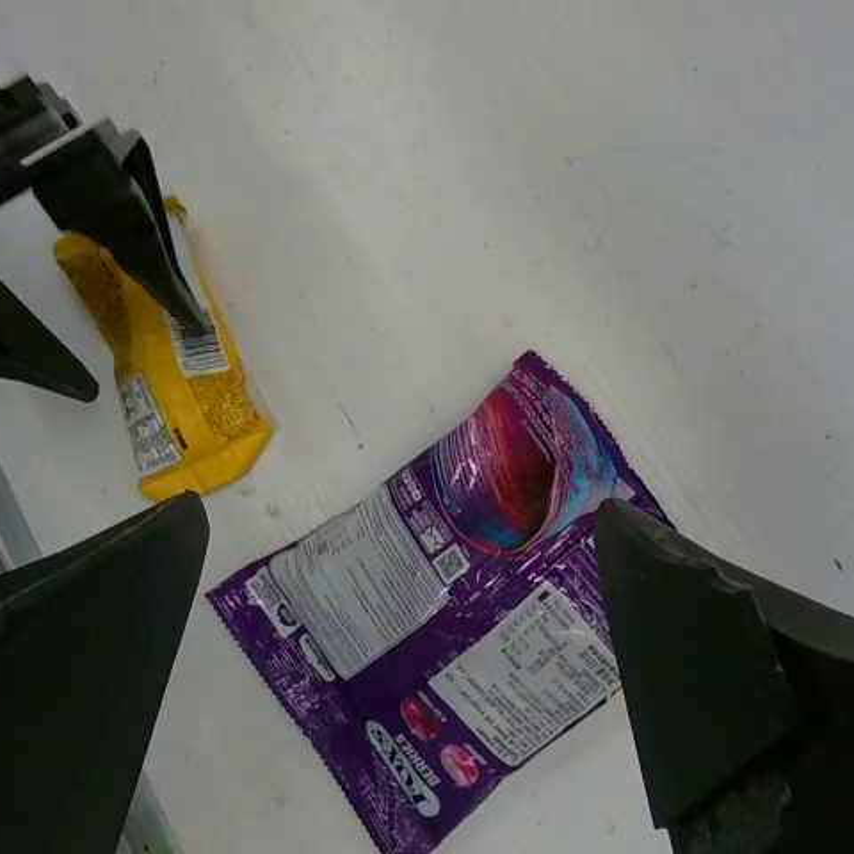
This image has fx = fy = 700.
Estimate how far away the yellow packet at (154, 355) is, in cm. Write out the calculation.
Real span ≈ 5.3 cm
Edges: (114, 370), (226, 329)
Span in the image = √((226 - 114)² + (370 - 329)²) = 119 px
Distance = focal length · real span / span in the image = 700 · 5.3 / 119 = 31.2 cm
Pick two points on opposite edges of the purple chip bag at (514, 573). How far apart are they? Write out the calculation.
Real span ≈ 17.4 cm
Edges: (305, 732), (638, 480)
Span in the image = √((638 - 305)² + (732 - 480)²) = 418 px
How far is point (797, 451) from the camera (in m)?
0.286
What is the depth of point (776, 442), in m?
0.287
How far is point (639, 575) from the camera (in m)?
0.122
